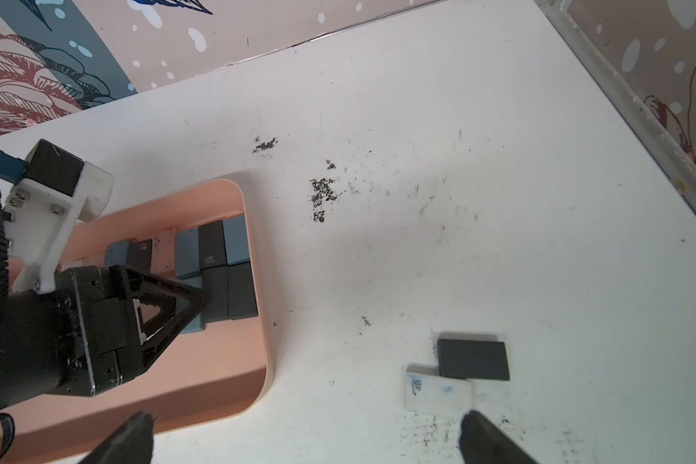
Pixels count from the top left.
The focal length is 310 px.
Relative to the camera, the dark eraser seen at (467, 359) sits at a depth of 22.5 centimetres.
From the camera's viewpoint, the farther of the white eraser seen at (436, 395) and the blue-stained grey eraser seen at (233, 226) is the blue-stained grey eraser.
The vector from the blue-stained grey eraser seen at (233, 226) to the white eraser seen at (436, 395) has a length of 21.5 centimetres.
